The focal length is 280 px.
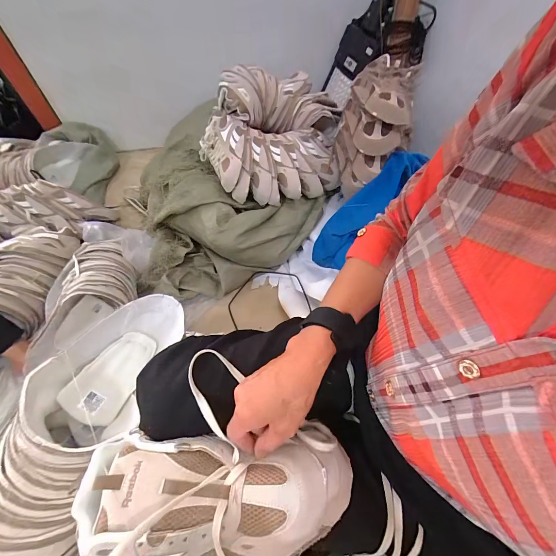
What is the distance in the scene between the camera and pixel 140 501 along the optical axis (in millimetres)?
242

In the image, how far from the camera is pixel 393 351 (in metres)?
0.229

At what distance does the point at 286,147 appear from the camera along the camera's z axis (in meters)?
0.796

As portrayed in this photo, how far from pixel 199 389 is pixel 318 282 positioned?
0.579 m

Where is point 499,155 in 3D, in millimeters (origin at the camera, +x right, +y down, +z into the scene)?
(124, -69, 155)

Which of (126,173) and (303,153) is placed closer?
(303,153)

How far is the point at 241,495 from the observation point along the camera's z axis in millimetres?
257

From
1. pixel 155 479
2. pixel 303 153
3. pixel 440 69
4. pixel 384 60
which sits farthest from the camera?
pixel 440 69

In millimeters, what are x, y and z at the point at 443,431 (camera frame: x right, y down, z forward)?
(115, 107, 192)

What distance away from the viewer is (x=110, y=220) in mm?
983

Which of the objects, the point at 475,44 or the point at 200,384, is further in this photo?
the point at 475,44

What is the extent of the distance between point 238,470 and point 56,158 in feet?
3.958

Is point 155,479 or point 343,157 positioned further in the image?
point 343,157

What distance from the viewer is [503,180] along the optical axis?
15.7 cm

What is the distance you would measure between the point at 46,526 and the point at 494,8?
1.779 meters

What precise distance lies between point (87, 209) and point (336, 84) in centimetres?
107.0

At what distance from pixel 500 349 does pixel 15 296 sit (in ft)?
3.230

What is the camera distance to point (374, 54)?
3.515 ft

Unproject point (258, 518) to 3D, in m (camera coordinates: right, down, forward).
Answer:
(-0.017, 0.218, 0.250)

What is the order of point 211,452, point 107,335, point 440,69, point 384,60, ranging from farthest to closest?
point 440,69
point 384,60
point 107,335
point 211,452

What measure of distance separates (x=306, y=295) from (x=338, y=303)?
1.693ft

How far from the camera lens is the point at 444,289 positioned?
17.9cm

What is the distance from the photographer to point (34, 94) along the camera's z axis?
0.982m
